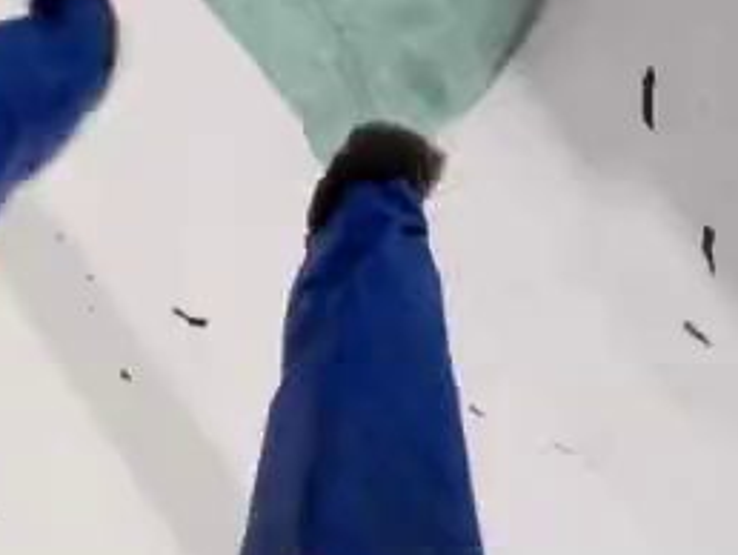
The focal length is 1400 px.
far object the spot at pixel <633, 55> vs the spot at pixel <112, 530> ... the spot at pixel <112, 530>
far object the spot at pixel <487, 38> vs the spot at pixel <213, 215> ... the spot at pixel <213, 215>
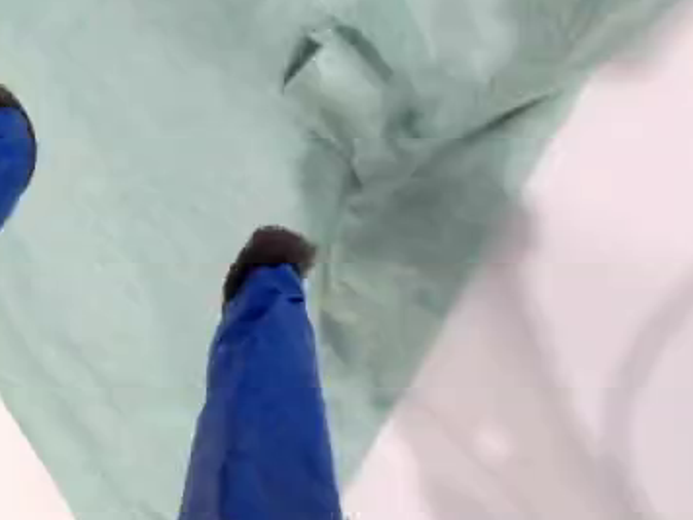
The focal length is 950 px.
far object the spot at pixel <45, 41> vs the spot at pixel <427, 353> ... the spot at pixel <45, 41>
